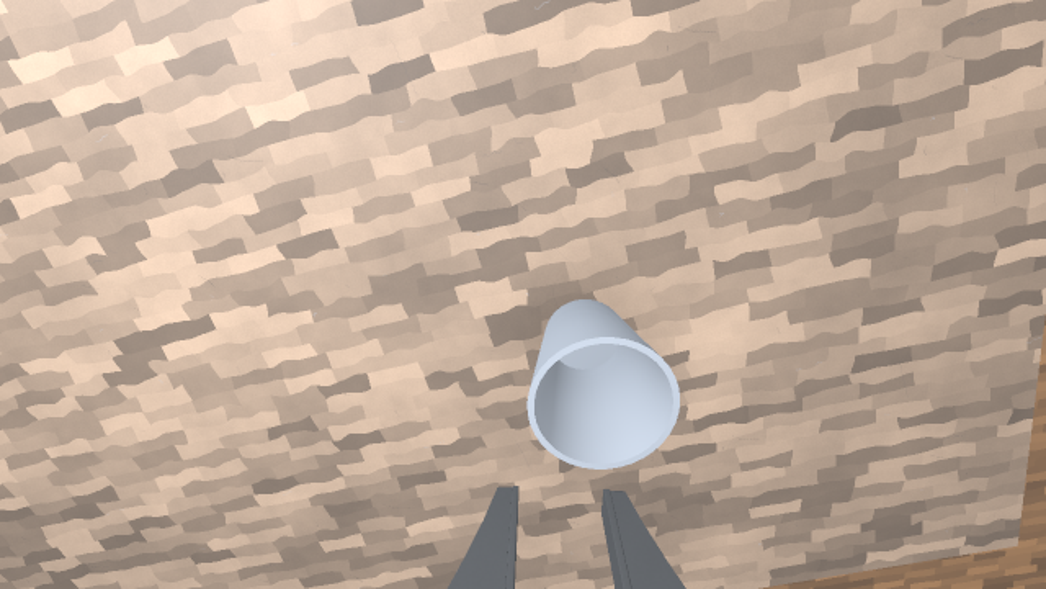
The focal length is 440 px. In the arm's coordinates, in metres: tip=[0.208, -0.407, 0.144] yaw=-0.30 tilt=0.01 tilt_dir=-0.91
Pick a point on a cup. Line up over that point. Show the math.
Cup: pixel (600, 390)
Spot straight below the gripper: (548, 353)
Gap right in the image ≈ 0.033 m
Gap up in the image ≈ -0.035 m
Image right, in the arm's axes = (cos(yaw), sin(yaw)) = (cos(-0.30), sin(-0.30)) = (0.955, -0.296)
Image up, in the arm's axes = (-sin(yaw), cos(yaw)) = (0.296, 0.955)
Move = gap right × image right + gap up × image up = 0.033 × (0.955, -0.296) + (-0.035) × (0.296, 0.955) = (0.021, -0.043) m
New position = tip + move = (0.208, -0.407) + (0.021, -0.043) = (0.229, -0.450) m
Length of the move = √(0.021² + (-0.043)²) = 0.048 m
Lined up already (within 0.02 m)? 0.048 ≥ 0.02, so no
